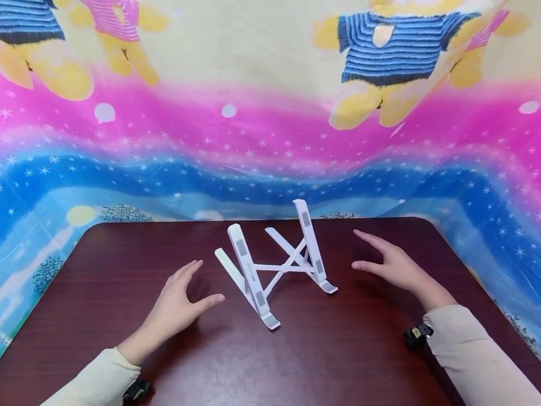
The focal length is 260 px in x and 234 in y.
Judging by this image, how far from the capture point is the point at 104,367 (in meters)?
0.358

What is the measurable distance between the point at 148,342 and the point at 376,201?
2.151 feet

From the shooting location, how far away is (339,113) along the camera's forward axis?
1.590ft

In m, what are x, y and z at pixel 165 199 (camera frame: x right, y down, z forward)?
(-0.274, -0.010, 0.671)

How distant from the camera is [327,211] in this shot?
2.564 feet

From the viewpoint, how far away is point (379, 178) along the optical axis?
0.714 metres

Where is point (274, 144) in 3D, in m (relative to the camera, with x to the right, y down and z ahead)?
(0.008, -0.135, 0.553)

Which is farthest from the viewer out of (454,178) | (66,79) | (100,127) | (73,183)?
(454,178)

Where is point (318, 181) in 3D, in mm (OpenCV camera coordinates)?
(111, -56, 629)

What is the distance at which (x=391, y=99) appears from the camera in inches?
18.65

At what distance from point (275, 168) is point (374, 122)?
0.720 ft

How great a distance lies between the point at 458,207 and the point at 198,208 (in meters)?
0.710

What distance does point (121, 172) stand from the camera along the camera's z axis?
584 millimetres

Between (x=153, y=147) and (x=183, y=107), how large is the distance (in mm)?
162

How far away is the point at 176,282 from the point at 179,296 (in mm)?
31

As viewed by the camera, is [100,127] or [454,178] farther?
[454,178]

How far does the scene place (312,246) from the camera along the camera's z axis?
0.591 meters

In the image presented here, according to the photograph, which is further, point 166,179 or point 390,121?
point 166,179

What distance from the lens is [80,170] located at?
0.602 m

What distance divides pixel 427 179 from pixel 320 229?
309 millimetres

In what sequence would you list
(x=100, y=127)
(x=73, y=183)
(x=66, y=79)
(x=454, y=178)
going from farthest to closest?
(x=454, y=178) > (x=73, y=183) > (x=100, y=127) > (x=66, y=79)

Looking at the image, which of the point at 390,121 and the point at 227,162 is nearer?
the point at 390,121

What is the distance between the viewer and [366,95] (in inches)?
18.22
